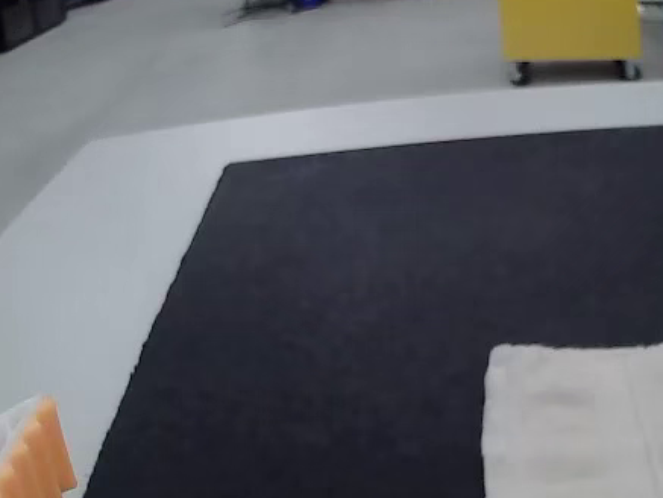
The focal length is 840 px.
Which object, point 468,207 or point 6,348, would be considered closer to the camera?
point 6,348

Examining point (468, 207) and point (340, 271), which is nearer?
point (340, 271)

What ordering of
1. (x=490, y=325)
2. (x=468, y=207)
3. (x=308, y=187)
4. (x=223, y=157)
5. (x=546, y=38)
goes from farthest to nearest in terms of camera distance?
(x=546, y=38)
(x=223, y=157)
(x=308, y=187)
(x=468, y=207)
(x=490, y=325)

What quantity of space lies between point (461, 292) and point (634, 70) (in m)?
3.483

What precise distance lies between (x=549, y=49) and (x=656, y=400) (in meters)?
3.343

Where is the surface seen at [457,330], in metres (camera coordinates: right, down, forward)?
(0.079, 0.051, 0.525)

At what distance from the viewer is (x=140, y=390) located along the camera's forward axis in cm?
51.1

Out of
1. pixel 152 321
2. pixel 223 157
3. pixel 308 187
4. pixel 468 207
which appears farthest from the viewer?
pixel 223 157

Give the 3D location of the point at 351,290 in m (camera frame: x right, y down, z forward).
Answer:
(0.014, 0.030, 0.595)

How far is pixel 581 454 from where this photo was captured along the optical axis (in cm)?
39.8

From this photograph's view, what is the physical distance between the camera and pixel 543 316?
525 mm

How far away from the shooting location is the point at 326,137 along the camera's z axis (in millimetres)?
953

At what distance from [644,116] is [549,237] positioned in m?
0.363

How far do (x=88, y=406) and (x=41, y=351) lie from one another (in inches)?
3.86

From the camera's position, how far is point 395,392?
0.473 meters

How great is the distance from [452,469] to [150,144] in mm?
731

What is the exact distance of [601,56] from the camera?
3497 mm

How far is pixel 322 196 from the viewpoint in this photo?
77.2 centimetres

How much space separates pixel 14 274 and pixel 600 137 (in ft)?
1.960

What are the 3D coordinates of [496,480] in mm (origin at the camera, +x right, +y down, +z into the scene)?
(80, 113, 393)

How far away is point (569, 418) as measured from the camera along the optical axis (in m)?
0.426

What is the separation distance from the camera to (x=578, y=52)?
11.513 feet

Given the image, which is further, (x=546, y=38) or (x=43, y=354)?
(x=546, y=38)
